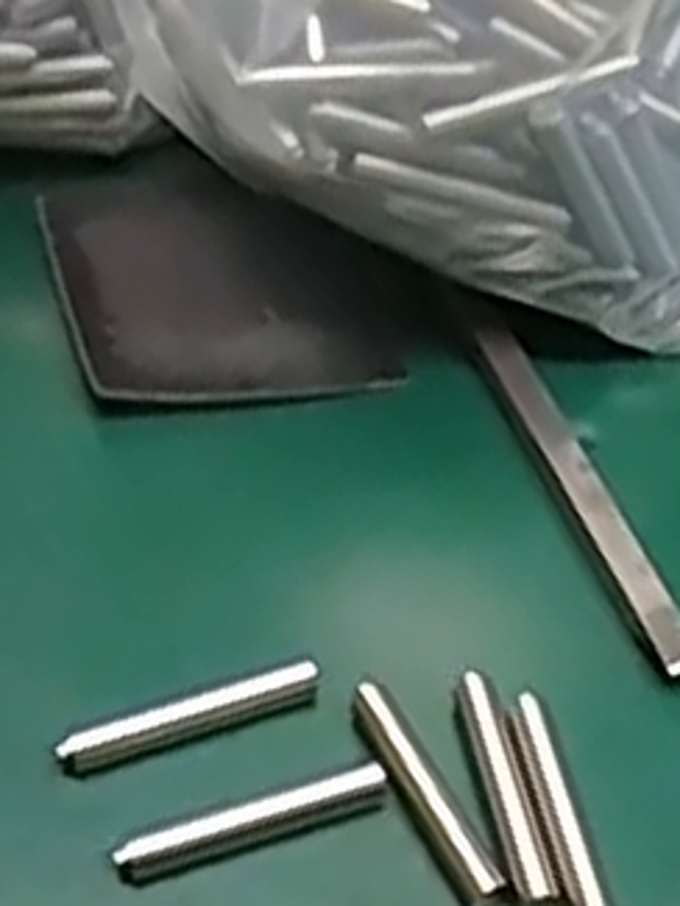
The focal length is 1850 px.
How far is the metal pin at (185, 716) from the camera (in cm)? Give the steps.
Endpoints: (56, 761), (318, 678)
True size ~ 5.1 cm
Apparent size = sqrt((318 - 56)**2 + (761 - 678)**2) = 275 px
Depth = focal length * true size / apparent size = 1850 * 5.1 / 275 = 34.3 cm
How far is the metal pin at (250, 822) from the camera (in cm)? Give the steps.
Endpoints: (115, 868), (386, 782)
True size ~ 5.1 cm
Apparent size = sqrt((386 - 115)**2 + (868 - 782)**2) = 284 px
Depth = focal length * true size / apparent size = 1850 * 5.1 / 284 = 33.2 cm
